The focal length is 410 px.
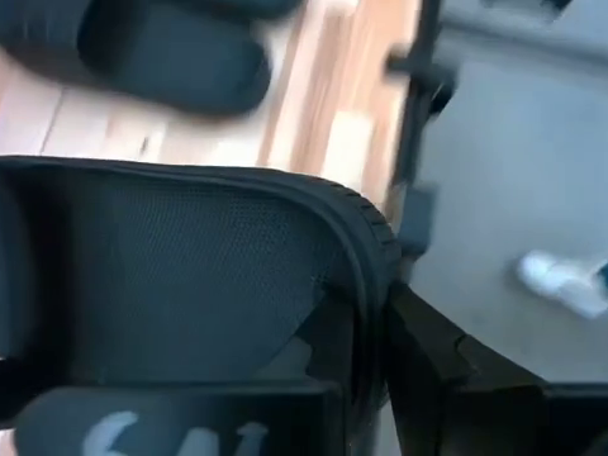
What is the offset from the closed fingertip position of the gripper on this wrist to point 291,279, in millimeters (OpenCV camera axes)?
(-21, -5, 11)

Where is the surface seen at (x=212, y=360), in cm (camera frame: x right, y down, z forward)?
(-3.0, 4.4, 13.9)

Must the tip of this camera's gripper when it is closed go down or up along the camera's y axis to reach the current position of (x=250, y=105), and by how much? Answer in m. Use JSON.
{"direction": "up", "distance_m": 0.115}

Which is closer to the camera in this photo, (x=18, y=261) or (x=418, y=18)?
(x=18, y=261)

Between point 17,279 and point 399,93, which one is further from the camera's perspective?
point 399,93

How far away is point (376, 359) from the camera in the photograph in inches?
3.69

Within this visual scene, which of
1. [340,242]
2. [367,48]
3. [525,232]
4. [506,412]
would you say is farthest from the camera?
[525,232]

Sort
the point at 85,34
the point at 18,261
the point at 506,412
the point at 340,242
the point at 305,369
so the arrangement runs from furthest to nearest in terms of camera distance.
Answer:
the point at 85,34, the point at 18,261, the point at 340,242, the point at 305,369, the point at 506,412

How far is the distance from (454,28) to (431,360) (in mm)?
1467

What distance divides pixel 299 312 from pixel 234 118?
0.260 metres

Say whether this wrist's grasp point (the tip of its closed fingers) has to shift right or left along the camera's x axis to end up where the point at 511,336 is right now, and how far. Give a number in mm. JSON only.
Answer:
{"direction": "right", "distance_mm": 548}

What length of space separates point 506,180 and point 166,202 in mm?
1224

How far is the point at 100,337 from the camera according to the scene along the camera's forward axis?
0.529 ft

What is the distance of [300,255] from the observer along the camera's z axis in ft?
0.380

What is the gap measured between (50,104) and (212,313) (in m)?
0.303

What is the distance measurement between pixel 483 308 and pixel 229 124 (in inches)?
38.59

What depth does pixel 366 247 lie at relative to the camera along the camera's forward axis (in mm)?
96

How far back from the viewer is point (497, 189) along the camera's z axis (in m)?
1.167

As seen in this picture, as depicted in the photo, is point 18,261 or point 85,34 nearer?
point 18,261

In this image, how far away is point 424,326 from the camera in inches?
3.01

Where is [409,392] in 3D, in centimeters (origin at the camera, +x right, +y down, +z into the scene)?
(1.9, 3.0, 7.3)

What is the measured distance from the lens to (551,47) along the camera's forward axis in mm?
1273

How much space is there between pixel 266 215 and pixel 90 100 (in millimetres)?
297

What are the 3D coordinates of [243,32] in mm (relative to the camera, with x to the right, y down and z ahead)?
(-47, -155, 329)

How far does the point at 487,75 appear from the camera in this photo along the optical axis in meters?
1.251

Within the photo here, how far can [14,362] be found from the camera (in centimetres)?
17.0

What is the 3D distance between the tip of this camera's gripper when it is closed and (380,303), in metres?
0.017
